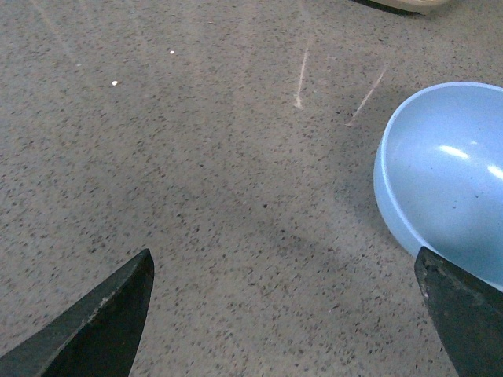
**Q: how far are the fingertips from the light sky-blue round matte bowl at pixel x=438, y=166 (metres)?**
0.199 m

